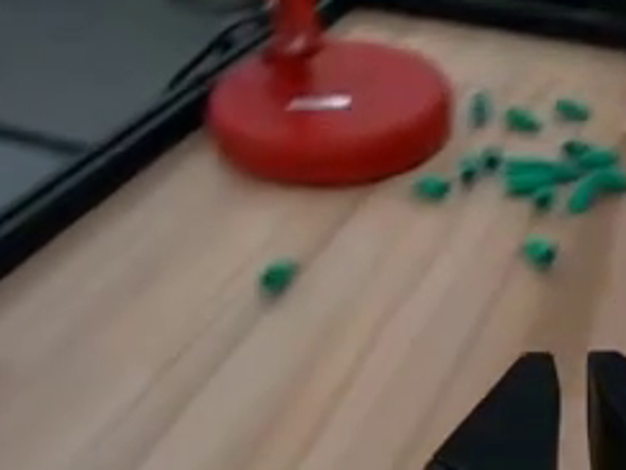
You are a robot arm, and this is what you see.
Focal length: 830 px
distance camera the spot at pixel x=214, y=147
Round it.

~21 in

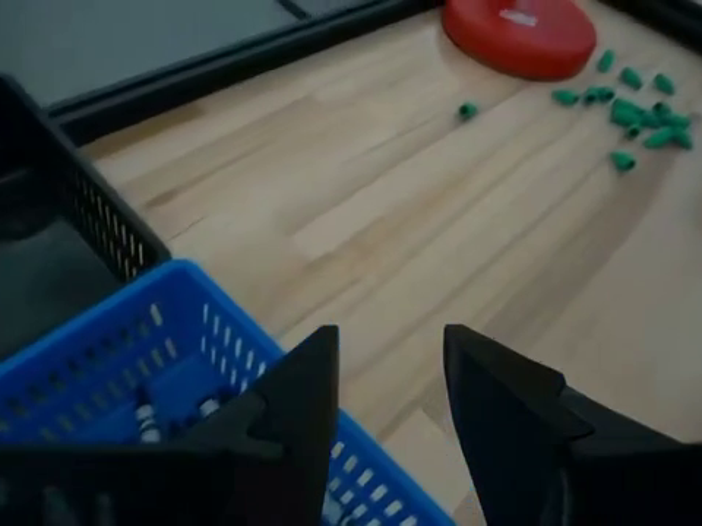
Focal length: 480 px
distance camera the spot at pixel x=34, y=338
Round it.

~6 in

